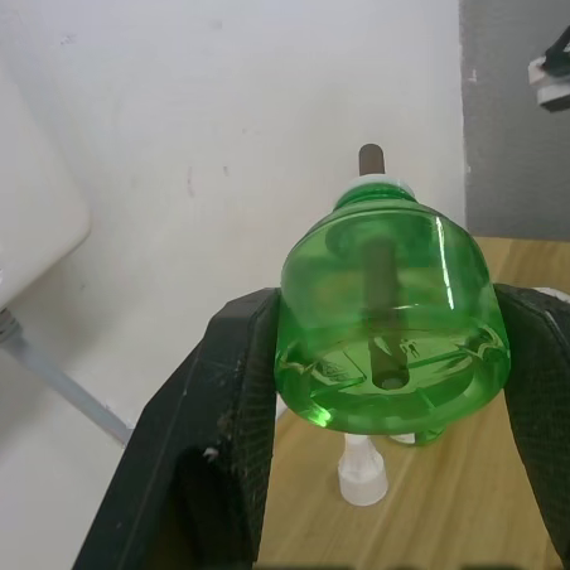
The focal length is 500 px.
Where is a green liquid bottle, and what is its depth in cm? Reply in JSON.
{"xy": [394, 342], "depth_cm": 8.1}
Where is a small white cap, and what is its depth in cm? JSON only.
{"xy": [361, 469], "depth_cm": 28.2}
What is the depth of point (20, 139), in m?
0.170
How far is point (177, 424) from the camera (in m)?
0.062
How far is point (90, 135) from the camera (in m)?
0.224
